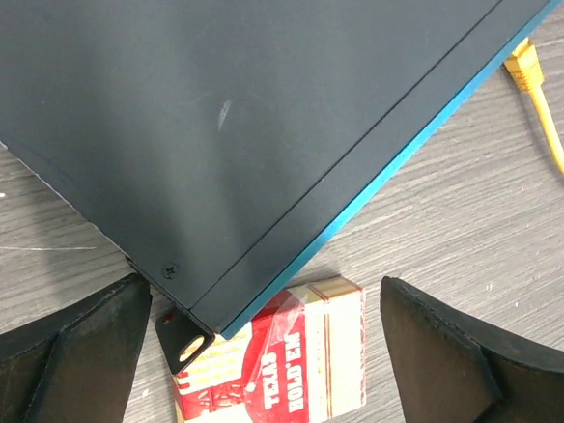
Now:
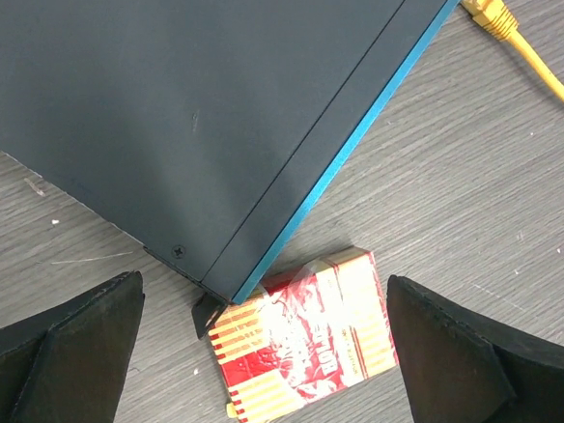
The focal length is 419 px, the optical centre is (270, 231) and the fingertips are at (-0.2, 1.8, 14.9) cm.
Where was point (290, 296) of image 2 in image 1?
[273, 327]
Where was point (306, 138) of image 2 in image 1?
[341, 161]
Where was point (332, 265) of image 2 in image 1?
[323, 297]
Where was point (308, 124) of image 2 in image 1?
[347, 145]
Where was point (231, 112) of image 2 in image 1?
[267, 113]
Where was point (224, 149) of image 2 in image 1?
[249, 155]
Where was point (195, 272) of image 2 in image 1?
[185, 298]
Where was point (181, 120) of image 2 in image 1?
[205, 110]
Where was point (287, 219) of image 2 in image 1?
[300, 250]
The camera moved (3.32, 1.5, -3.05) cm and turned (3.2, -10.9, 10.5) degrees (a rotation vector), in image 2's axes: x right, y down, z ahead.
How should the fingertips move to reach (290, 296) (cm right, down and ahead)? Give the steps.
Same point in image 1: (273, 327)
Lens distortion: small
Without the rotation = (273, 327) rotated by (-3.2, 10.9, -10.5) degrees = (375, 345)
Shift in x = 375 - 290 = 85 px
Pixels from centre = 375 - 270 = 105 px
Depth = (focal length · move right - pixels from centre · move ahead) / shift = (419 · 3.32 - 105 · (-3.05)) / 85 = (1391.08 - (-320.25)) / 85 = 1711.33 / 85 = 20.1 cm
Right of the camera = (x - centre x) · depth / focal length = (290 - 270) · 20.1 / 419 = 1.0 cm
Down from the camera = (y - centre y) · depth / focal length = (296 - 231) · 20.1 / 419 = 3.1 cm
From the fingertips = (right, down, depth) - fingertips = (1.0, 3.1, 20.1) - (-0.2, 1.8, 14.9) = (1.2, 1.3, 5.2) cm
Would the fingertips close on that exact spot? no
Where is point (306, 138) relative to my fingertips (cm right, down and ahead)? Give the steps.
Same point in image 1: (341, 161)
Lens distortion: small
Without the rotation = (341, 161) rotated by (-3.2, 10.9, -10.5) degrees = (413, 162)
Shift in x = 413 - 306 = 107 px
Pixels from centre = 413 - 270 = 143 px
Depth = (focal length · move right - pixels from centre · move ahead) / shift = (419 · 3.32 - 143 · (-3.05)) / 107 = (1391.08 - (-436.15)) / 107 = 1827.23 / 107 = 17.1 cm
Right of the camera = (x - centre x) · depth / focal length = (306 - 270) · 17.1 / 419 = 1.5 cm
Down from the camera = (y - centre y) · depth / focal length = (138 - 231) · 17.1 / 419 = -3.8 cm
From the fingertips = (right, down, depth) - fingertips = (1.5, -3.8, 17.1) - (-0.2, 1.8, 14.9) = (1.7, -5.6, 2.2) cm
Would the fingertips close on that exact spot? no
